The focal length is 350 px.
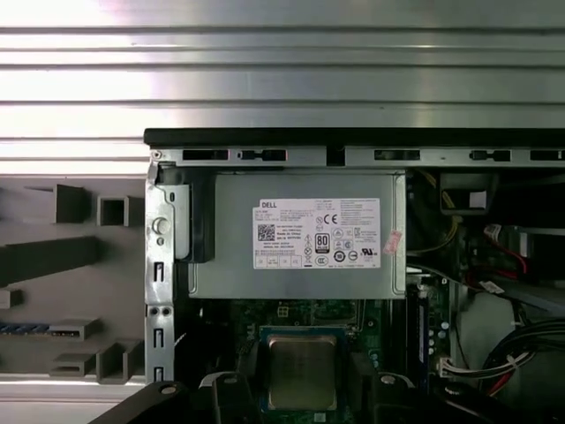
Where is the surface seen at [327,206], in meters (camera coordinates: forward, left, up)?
(0.213, -0.027, 0.006)

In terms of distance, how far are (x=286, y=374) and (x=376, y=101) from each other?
31.0 centimetres

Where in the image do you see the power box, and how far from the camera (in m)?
(230, 230), 0.214 m

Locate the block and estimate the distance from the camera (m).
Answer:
(88,291), 0.366 m

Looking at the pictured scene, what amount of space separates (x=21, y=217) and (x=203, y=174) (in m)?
0.284

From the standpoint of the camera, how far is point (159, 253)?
0.201 metres

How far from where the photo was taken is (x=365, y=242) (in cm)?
21.3

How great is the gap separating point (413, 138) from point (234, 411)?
0.171m

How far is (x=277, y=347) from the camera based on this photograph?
147mm

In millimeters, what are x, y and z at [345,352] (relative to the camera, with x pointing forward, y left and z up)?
(145, -26, -56)

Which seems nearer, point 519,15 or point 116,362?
point 116,362

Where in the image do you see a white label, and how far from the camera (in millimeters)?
(318, 234), 214 millimeters

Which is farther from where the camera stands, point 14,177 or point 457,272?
point 14,177

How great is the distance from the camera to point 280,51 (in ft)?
1.220

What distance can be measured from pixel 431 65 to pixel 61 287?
460 millimetres

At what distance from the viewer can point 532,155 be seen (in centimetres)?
20.4

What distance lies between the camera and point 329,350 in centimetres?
14.6

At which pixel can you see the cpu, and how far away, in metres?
[302,371], 0.147 metres

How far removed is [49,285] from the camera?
0.367 m

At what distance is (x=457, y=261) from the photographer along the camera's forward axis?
360mm

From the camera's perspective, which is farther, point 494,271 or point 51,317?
point 51,317

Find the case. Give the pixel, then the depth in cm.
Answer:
[354, 137], 20.1 cm
